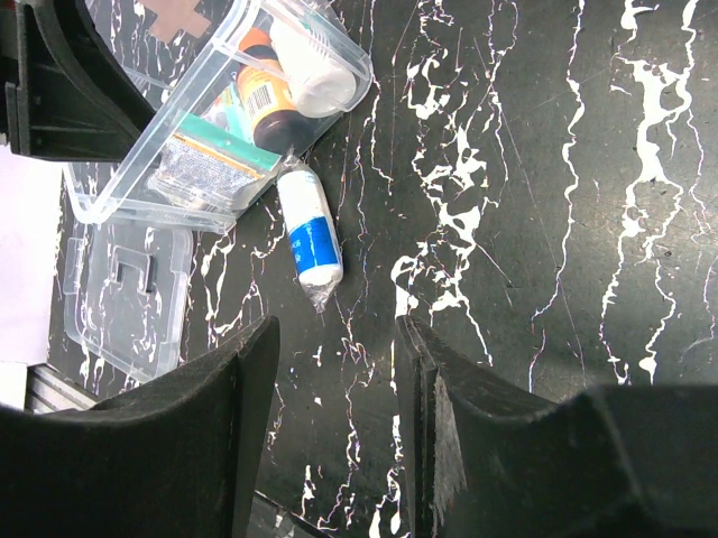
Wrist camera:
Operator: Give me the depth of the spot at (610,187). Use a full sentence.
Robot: The spot at (610,187) appears at a camera distance of 229mm.
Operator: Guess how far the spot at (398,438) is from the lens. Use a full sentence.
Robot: The estimated depth of the spot at (398,438) from the camera is 297mm.
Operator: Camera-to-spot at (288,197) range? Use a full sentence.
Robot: The spot at (288,197) appears at a camera distance of 321mm.
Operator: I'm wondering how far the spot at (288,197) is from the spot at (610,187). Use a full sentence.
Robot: Taking depth into account, the spot at (610,187) and the spot at (288,197) are 205mm apart.
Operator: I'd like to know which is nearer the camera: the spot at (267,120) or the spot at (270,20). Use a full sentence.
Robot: Checking the spot at (267,120) against the spot at (270,20), the one with less depth is the spot at (270,20).
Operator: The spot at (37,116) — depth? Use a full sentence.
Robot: The image puts the spot at (37,116) at a depth of 271mm.
